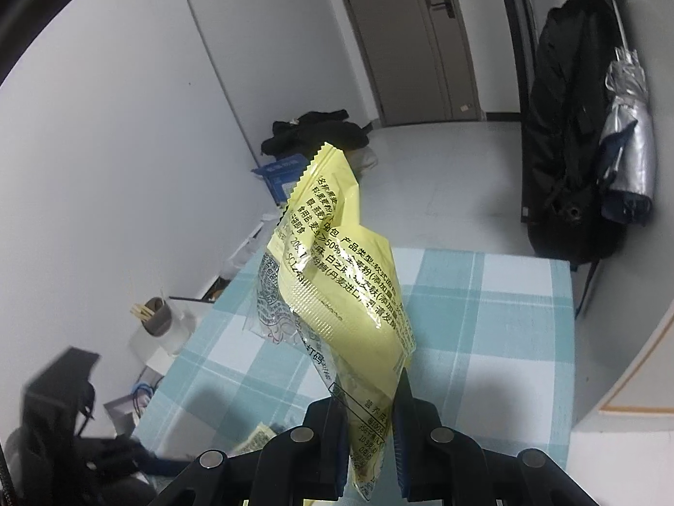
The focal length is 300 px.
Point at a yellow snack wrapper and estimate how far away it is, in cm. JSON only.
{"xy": [336, 267], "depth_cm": 9.6}
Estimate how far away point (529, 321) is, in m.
0.248
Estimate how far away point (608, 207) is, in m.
0.275
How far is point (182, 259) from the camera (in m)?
0.954
